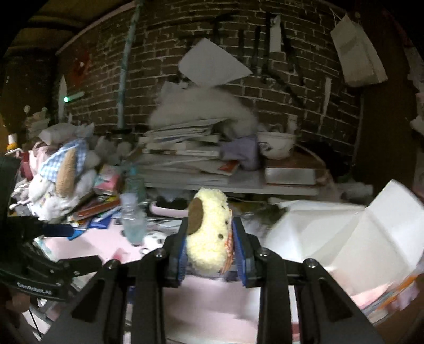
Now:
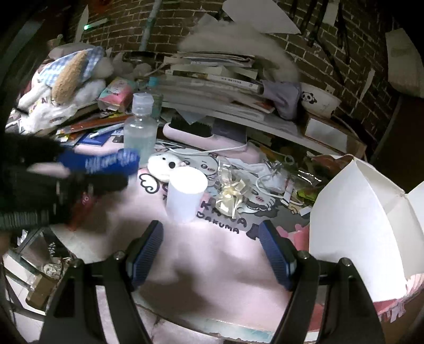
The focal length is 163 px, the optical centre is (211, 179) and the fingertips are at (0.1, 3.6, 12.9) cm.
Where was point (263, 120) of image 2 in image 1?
[227, 183]
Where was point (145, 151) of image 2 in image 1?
[140, 234]
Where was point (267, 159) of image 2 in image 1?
[240, 212]
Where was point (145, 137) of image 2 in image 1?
[138, 225]
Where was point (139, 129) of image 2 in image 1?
[132, 220]
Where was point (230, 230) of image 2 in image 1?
[212, 278]
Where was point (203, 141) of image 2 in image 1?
[184, 212]
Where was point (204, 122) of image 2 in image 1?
[182, 196]
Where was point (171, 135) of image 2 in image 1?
[158, 212]
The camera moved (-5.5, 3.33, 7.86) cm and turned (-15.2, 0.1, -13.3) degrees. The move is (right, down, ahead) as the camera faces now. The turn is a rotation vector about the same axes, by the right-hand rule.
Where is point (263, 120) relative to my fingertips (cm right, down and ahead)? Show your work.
Match in image 1: (227, 183)
Lens distortion: too large to triangulate
Estimated depth ≈ 28.9 cm
Right of the camera ≈ 9.9 cm
Down from the camera ≈ -11.4 cm
From the fingertips = (right, down, depth) - fingertips = (9.9, -11.4, 28.9) - (0.1, 3.6, 12.9) = (9.8, -15.0, 16.0) cm
Would the fingertips close on that exact spot? no
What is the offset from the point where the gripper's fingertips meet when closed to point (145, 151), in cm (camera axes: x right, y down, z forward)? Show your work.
Match in image 1: (140, 234)
Lens distortion: too large to triangulate
Estimated depth ≈ 20.8 cm
Right of the camera ≈ -9.2 cm
Down from the camera ≈ -3.8 cm
From the fingertips = (right, down, depth) - fingertips = (-9.2, -3.8, 20.8) - (0.1, 3.6, 12.9) = (-9.3, -7.4, 7.9) cm
Would the fingertips close on that exact spot? no
